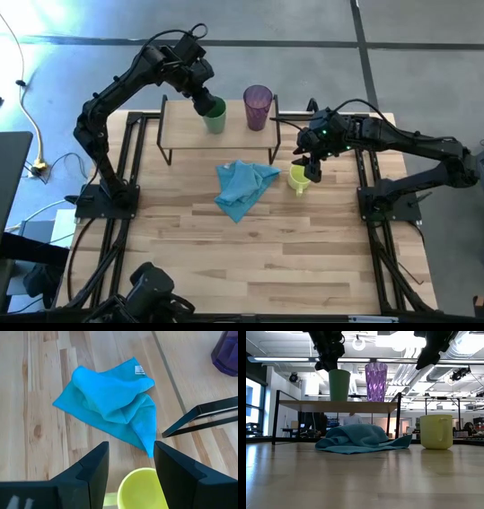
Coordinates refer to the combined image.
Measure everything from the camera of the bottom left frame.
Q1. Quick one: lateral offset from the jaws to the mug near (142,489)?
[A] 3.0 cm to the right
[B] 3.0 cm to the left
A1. [A] 3.0 cm to the right

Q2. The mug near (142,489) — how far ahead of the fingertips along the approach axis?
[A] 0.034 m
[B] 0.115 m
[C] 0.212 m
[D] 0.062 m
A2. [B] 0.115 m

